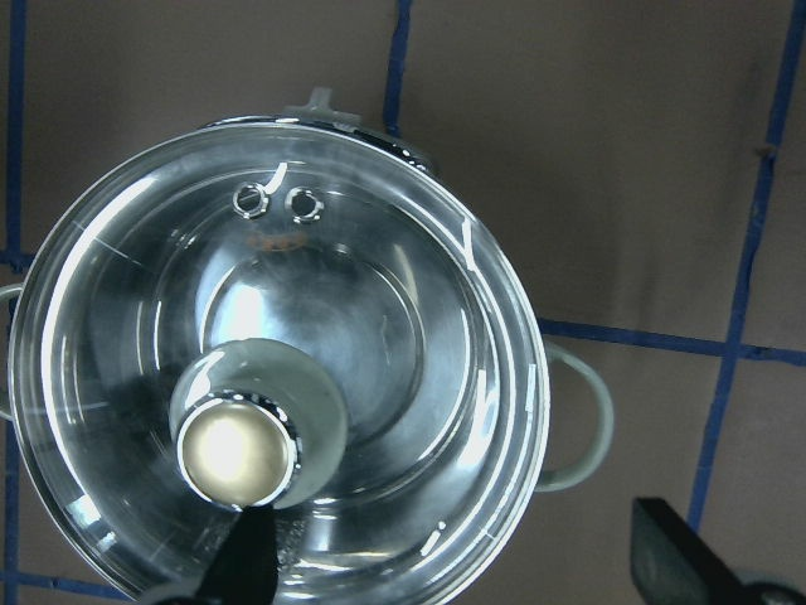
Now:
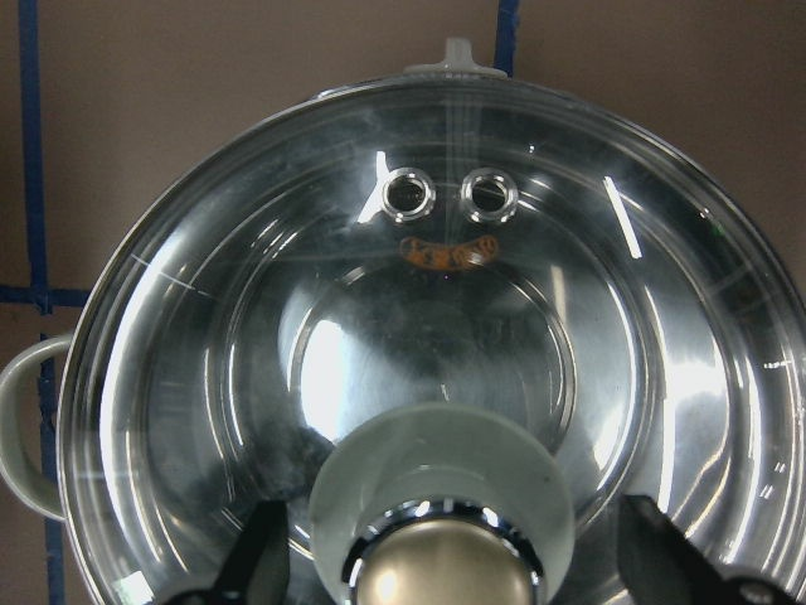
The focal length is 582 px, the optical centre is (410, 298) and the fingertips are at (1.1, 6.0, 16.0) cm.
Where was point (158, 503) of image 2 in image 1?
[81, 402]
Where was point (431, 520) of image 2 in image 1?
[242, 404]
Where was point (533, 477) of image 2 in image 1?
[318, 391]
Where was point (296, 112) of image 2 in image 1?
[186, 138]
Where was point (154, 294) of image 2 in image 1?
[88, 252]
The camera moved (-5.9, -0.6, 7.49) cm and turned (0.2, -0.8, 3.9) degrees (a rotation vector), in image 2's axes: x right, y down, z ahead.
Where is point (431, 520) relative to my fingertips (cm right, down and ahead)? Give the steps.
Match in image 1: (242, 404)
Lens distortion: small
With the camera's turn undone = (242, 404) rotated by (-0.2, 0.8, -3.9) degrees = (258, 417)
Parallax in x = 258 - 431 = -173 px
Pixels from centre = 258 - 410 = -152 px
Depth = (focal length · move right - pixels from centre · move ahead) / parallax = (582 · (-5.9) - (-152) · 7.49) / (-173) = (-3433.8 - (-1138.48)) / (-173) = -2295.32 / (-173) = 13.3 cm
Right of the camera = (x - centre x) · depth / focal length = (431 - 410) · 13.3 / 582 = 0.5 cm
Down from the camera = (y - centre y) · depth / focal length = (520 - 298) · 13.3 / 582 = 5.1 cm
From the fingertips = (right, down, depth) - fingertips = (0.5, 5.1, 13.3) - (1.1, 6.0, 16.0) = (-0.6, -0.9, -2.7) cm
Is that point where the fingertips would close? maybe
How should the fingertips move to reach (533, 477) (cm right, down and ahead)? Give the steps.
Match in image 1: (318, 391)
Lens distortion: small
With the camera's turn undone = (318, 391) rotated by (-0.2, 0.8, -3.9) degrees = (333, 399)
Parallax in x = 333 - 533 = -200 px
Pixels from centre = 333 - 410 = -77 px
Depth = (focal length · move right - pixels from centre · move ahead) / parallax = (582 · (-5.9) - (-77) · 7.49) / (-200) = (-3433.8 - (-576.73)) / (-200) = -2857.07 / (-200) = 14.3 cm
Right of the camera = (x - centre x) · depth / focal length = (533 - 410) · 14.3 / 582 = 3.0 cm
Down from the camera = (y - centre y) · depth / focal length = (477 - 298) · 14.3 / 582 = 4.4 cm
From the fingertips = (right, down, depth) - fingertips = (3.0, 4.4, 14.3) - (1.1, 6.0, 16.0) = (1.9, -1.6, -1.7) cm
Is that point where the fingertips would close? maybe
